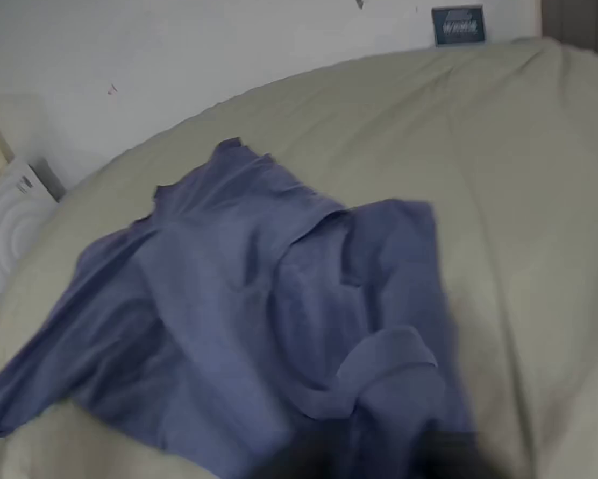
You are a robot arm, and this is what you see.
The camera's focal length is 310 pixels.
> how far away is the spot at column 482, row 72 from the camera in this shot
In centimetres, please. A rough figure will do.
~45 centimetres.
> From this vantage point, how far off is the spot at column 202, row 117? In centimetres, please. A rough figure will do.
~90 centimetres.
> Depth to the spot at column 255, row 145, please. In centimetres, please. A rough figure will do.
~49 centimetres.
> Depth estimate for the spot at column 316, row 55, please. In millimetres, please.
~956 millimetres.
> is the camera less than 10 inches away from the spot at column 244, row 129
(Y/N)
N.
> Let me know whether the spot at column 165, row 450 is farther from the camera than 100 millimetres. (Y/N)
Y.
